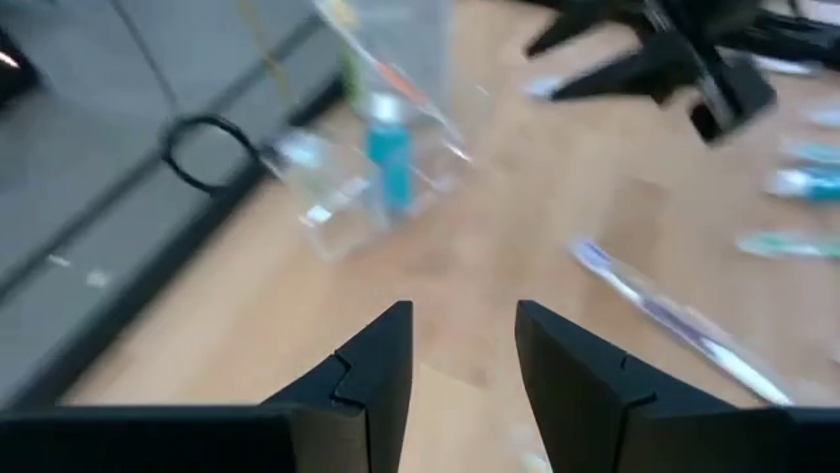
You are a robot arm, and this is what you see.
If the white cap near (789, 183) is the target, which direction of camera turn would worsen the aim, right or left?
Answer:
left
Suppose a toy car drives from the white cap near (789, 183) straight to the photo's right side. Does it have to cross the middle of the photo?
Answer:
no
